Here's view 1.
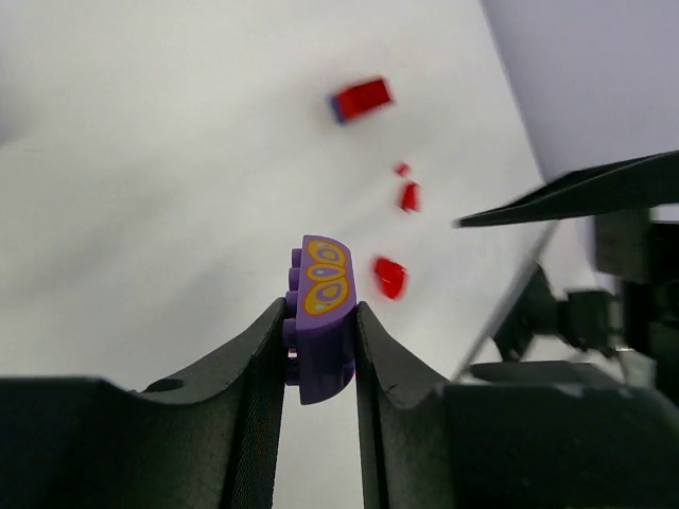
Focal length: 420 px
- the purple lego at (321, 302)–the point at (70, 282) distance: 0.223 m
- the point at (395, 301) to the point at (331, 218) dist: 0.125 m
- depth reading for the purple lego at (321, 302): 0.133 m
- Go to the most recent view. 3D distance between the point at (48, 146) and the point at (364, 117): 0.302 m
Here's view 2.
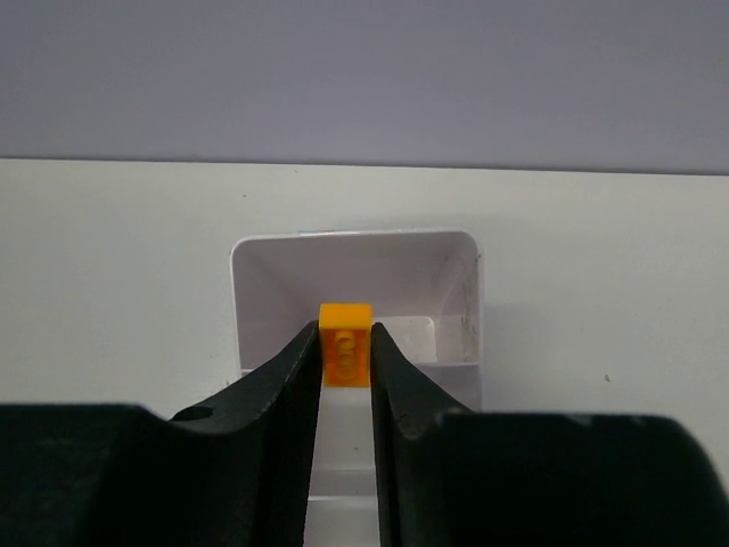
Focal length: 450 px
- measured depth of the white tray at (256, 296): 0.191 m
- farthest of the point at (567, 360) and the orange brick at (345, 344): the point at (567, 360)
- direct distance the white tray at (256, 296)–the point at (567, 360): 0.202 m
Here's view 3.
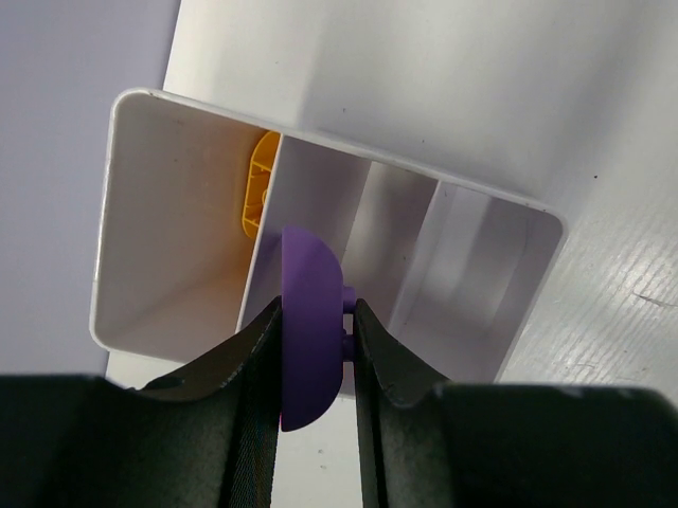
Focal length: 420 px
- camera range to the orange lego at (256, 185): 0.206 m
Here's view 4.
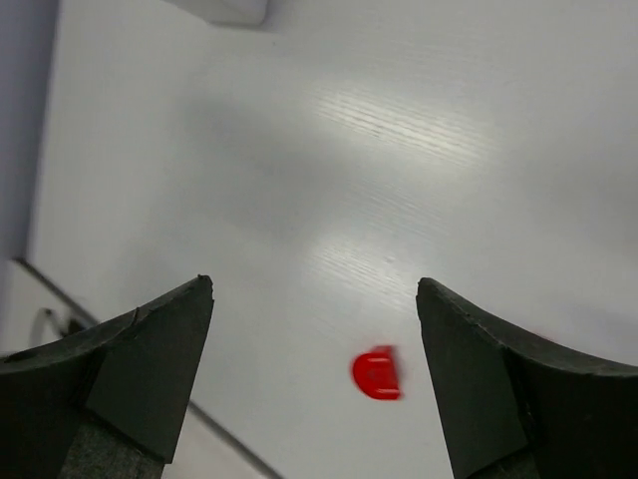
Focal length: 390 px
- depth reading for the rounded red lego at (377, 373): 0.349 m
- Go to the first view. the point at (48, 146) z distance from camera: 0.270 m
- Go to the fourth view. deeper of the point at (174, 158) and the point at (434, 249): the point at (174, 158)
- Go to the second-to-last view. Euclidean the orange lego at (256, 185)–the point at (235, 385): 0.139 m
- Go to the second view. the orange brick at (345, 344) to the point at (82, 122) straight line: 0.324 m
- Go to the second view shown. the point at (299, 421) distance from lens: 0.070 m
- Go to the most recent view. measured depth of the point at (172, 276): 0.493 m
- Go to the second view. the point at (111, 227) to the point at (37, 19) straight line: 0.135 m
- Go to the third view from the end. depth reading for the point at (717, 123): 0.285 m
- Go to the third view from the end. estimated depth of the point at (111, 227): 0.327 m
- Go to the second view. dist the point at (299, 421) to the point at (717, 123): 0.344 m
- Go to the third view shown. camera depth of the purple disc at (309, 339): 0.129 m
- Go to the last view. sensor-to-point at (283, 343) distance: 0.414 m
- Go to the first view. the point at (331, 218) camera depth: 0.420 m
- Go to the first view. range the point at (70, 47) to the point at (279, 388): 0.297 m
